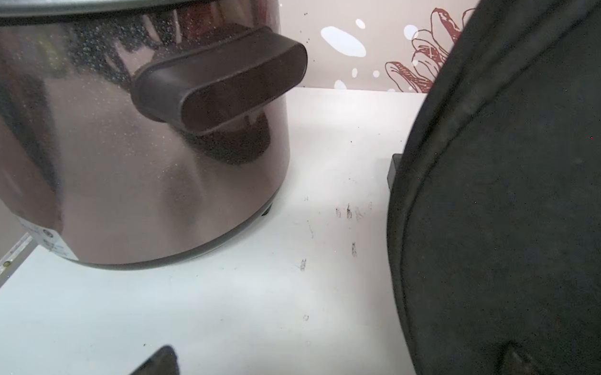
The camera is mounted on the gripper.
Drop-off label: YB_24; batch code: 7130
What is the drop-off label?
YB_24
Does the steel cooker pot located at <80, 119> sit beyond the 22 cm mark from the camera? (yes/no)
no
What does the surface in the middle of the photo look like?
It is a smooth white surface with a few small dark scuff marks.
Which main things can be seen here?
A metallic pot and a large dark object
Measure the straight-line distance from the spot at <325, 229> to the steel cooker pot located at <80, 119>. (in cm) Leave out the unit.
17.2
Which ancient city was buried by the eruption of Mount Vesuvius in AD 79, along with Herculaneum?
Pompeii
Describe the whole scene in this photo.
A shiny metallic pot with a dark side handle stands on the left of a pale, slightly marked surface. A large dark object with a curved, seamed edge fills the right side. Behind them is a beige backdrop with white spots and a reddish-brown line pattern.
